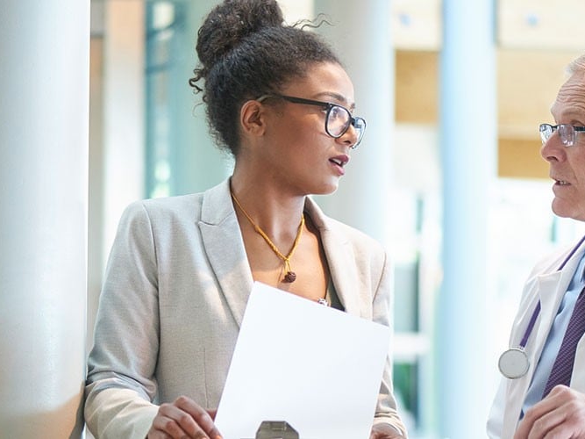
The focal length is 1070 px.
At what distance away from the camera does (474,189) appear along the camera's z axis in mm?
5774

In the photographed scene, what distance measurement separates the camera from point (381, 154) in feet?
13.0

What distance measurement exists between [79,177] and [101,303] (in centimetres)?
26

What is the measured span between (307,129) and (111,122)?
12.5 ft

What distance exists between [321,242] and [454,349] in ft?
11.7

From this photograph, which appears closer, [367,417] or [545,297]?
[367,417]

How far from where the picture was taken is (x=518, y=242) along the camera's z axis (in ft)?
28.6

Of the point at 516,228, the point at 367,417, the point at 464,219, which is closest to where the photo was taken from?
the point at 367,417

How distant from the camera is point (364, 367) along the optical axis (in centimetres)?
194

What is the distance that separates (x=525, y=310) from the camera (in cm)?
259

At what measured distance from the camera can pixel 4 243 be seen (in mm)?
2080

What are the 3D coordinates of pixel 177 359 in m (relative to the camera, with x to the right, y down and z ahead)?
(-0.23, 0.28, 2.15)

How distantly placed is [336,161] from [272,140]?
15cm

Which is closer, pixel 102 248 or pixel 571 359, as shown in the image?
pixel 571 359

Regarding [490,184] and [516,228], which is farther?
[516,228]

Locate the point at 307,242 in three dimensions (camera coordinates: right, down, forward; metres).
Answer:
(0.03, 0.05, 2.36)

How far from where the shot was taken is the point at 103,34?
5.87 meters

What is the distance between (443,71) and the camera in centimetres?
597

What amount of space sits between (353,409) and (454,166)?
3989 mm

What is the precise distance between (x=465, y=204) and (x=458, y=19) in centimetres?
109

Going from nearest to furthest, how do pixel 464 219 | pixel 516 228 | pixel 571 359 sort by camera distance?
pixel 571 359 → pixel 464 219 → pixel 516 228

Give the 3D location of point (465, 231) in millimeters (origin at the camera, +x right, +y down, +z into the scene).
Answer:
(939, 64, 5768)

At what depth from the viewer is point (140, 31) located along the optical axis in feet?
19.4
